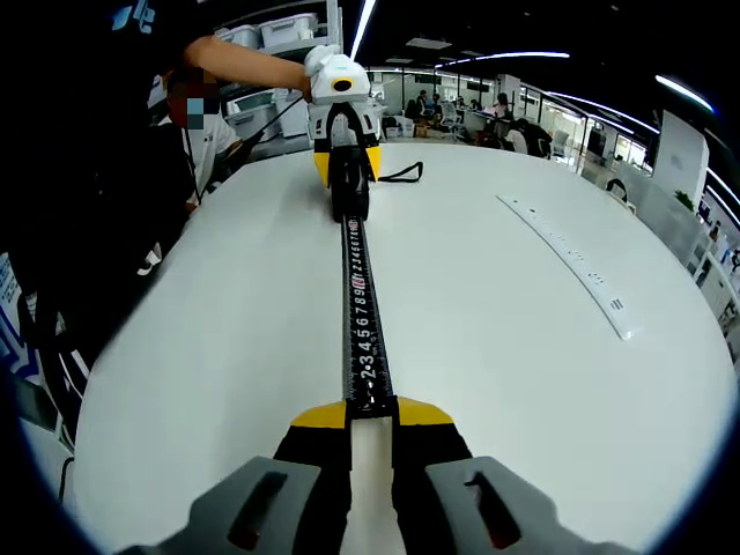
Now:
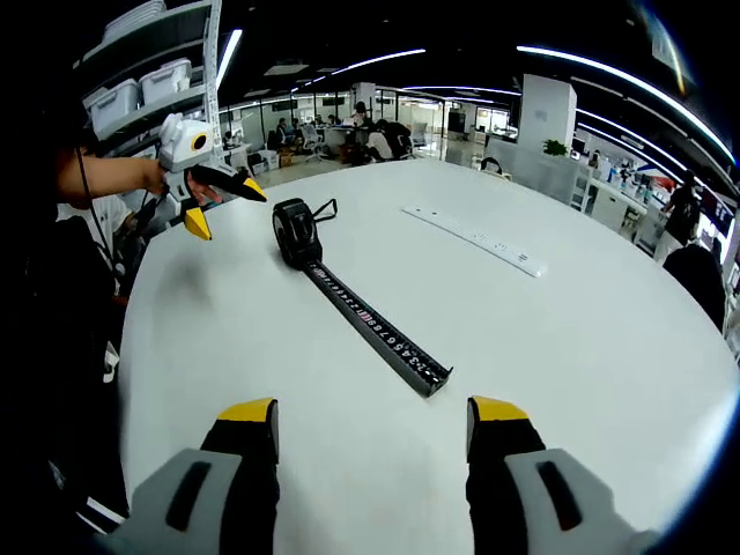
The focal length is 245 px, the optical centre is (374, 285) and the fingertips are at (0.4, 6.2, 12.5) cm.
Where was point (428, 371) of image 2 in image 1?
[371, 384]
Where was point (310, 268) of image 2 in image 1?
[346, 220]
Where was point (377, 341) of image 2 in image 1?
[346, 315]
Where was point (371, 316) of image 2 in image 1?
[366, 286]
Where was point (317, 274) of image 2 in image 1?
[348, 225]
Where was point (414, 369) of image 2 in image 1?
[358, 370]
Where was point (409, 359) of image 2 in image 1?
[363, 354]
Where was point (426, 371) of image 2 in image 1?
[369, 382]
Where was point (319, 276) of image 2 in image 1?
[348, 228]
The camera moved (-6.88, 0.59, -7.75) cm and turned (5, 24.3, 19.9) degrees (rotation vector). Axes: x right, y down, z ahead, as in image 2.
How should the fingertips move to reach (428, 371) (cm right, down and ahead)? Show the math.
In image 1: (371, 384)
Lens distortion: small
Corrected for the turn = (371, 384) rotated by (-5, -24.3, -19.9) degrees = (304, 431)
Shift in x = 304 - 428 = -124 px
Pixels from centre = 304 - 374 = -70 px
Depth = (focal length * move right - pixels from centre * move ahead) / shift = (245 * (-6.88) - (-70) * (-7.75)) / (-124) = (-1685.6 - 542.5) / (-124) = -2228.1 / (-124) = 18.0 cm
Right of the camera: about 4.2 cm
Down from the camera: about 6.8 cm
Offset = (right, down, depth) - fingertips = (4.2, 6.8, 18.0) - (0.4, 6.2, 12.5) = (3.8, 0.6, 5.5) cm
Between the fingers? no
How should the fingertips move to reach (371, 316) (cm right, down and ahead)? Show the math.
In image 1: (366, 286)
Lens distortion: small
Corrected for the turn = (366, 286) rotated by (-5, -24.3, -19.9) degrees = (261, 331)
Shift in x = 261 - 371 = -110 px
Pixels from centre = 261 - 374 = -113 px
Depth = (focal length * move right - pixels from centre * move ahead) / shift = (245 * (-6.88) - (-113) * (-7.75)) / (-110) = (-1685.6 - 875.75) / (-110) = -2561.35 / (-110) = 23.3 cm
Right of the camera = (x - centre x) * depth / focal length = (371 - 374) * 23.3 / 245 = -0.3 cm
Down from the camera = (y - centre y) * depth / focal length = (316 - 285) * 23.3 / 245 = 2.9 cm
Offset = (right, down, depth) - fingertips = (-0.3, 2.9, 23.3) - (0.4, 6.2, 12.5) = (-0.7, -3.3, 10.8) cm
Between the fingers? no
